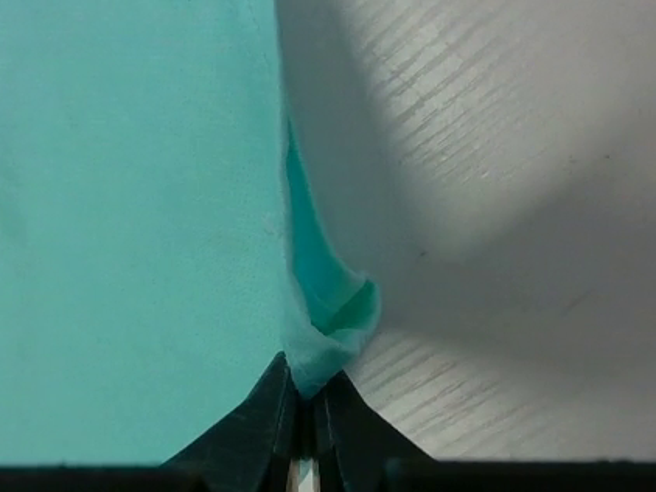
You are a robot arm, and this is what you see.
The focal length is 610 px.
Operator: Which is closest to the camera between point (171, 280) and point (246, 58)?
Robot: point (246, 58)
Operator: Camera distance of point (229, 154)? (Unit: m)
Robot: about 0.162 meters
Operator: Taking depth into account, what's the distance between point (294, 295) and point (263, 455)? (Unit: m)
Robot: about 0.083 meters
Operator: Can you tell how far point (269, 394) is from the camera? (Unit: m)
Robot: about 0.109 meters
Operator: Depth ordering question: point (136, 155) in front of point (263, 455) relative to the camera? Yes or no?
Robot: no
Operator: How far is point (294, 295) from where the picture was taken? (Unit: m)
Robot: about 0.163 meters
